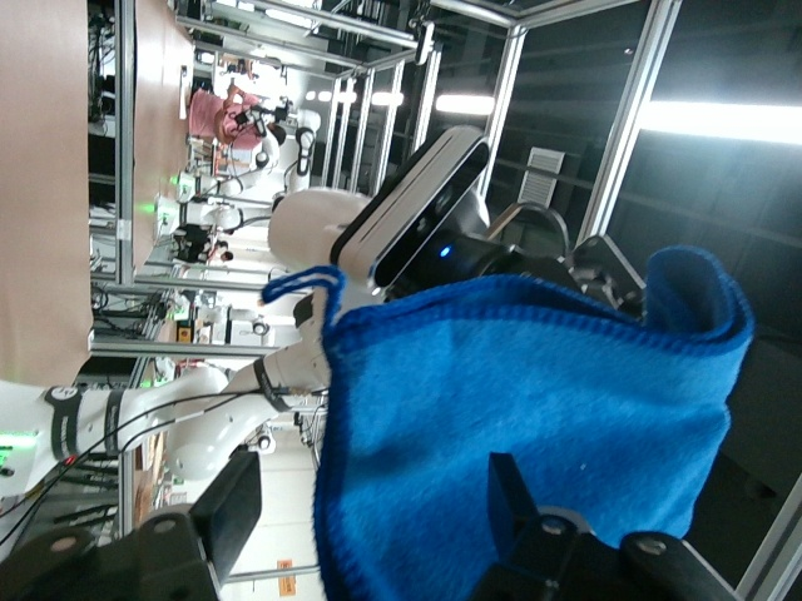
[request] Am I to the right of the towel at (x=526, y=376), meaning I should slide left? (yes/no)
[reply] No.
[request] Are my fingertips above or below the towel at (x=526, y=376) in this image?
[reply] Below.
